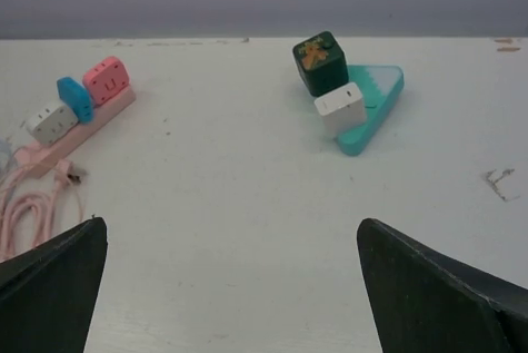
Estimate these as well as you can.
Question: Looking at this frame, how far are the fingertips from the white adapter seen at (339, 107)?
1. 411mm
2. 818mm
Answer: 1

